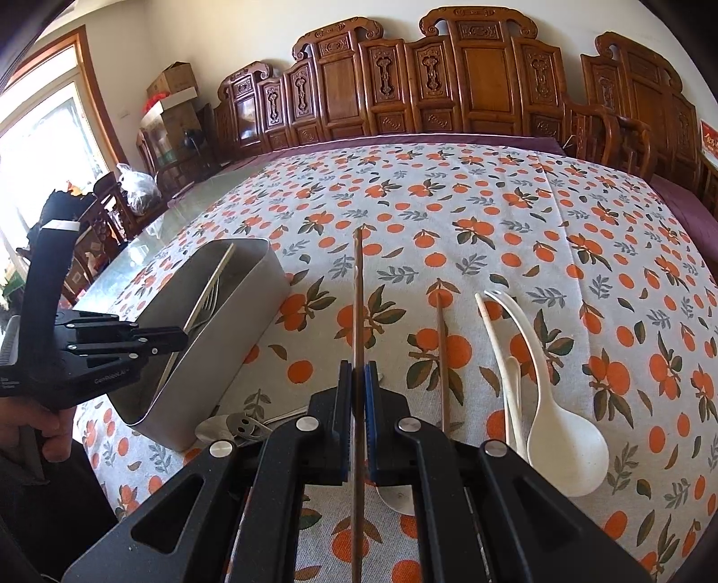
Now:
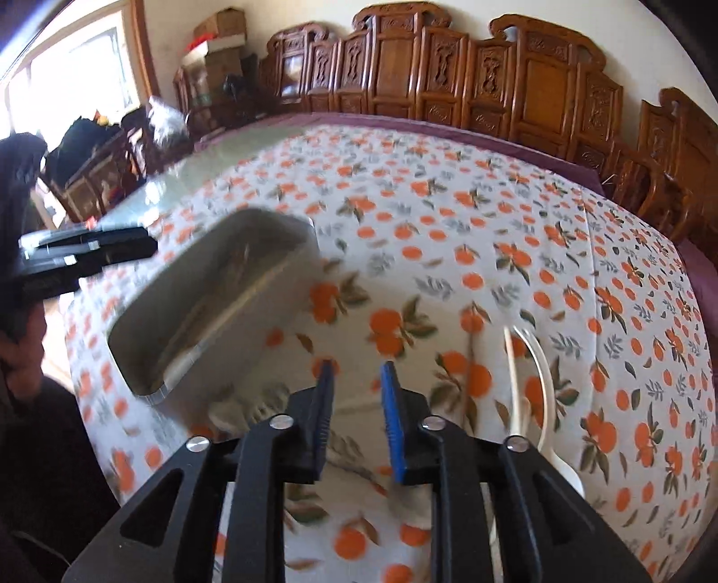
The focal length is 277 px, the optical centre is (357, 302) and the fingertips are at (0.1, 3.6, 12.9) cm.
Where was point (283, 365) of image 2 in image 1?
[261, 376]
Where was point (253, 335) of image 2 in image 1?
[231, 356]
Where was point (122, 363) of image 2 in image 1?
[117, 403]
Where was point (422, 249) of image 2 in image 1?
[381, 243]
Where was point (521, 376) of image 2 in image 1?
[502, 338]
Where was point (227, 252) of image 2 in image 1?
[200, 287]
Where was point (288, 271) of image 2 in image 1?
[251, 286]
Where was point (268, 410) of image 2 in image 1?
[250, 419]
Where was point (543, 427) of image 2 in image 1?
[538, 385]
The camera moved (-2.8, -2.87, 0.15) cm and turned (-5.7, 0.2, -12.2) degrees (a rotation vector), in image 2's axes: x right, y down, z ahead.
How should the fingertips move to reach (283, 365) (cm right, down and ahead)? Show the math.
Match in image 1: (261, 376)
Lens distortion: small
Without the rotation = (261, 376) rotated by (5.7, -0.2, 12.2) degrees = (251, 326)
Shift in y = 326 - 365 = -39 px
Pixels from centre = 326 - 302 = 24 px
Depth = (focal length * move down - pixels from centre * move ahead) / shift = (277 * (-2.87) - 24 * 0.15) / (-39) = (-794.99 - 3.6) / (-39) = -798.59 / (-39) = 20.5 cm
Right of the camera ~ -5.7 cm
Down from the camera ~ 4.9 cm
Offset = (right, down, depth) - fingertips = (-5.7, 4.9, 20.5) - (0.1, 3.6, 12.9) = (-5.8, 1.3, 7.6) cm
Between the fingers? no
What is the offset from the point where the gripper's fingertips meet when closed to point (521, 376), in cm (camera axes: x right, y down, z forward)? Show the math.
Match in image 1: (502, 338)
Lens distortion: too large to triangulate
Estimated depth ~ 18.4 cm
Right of the camera ~ 12.9 cm
Down from the camera ~ 5.8 cm
Offset = (right, down, depth) - fingertips = (12.9, 5.8, 18.4) - (0.1, 3.6, 12.9) = (12.8, 2.2, 5.5) cm
Between the fingers? no
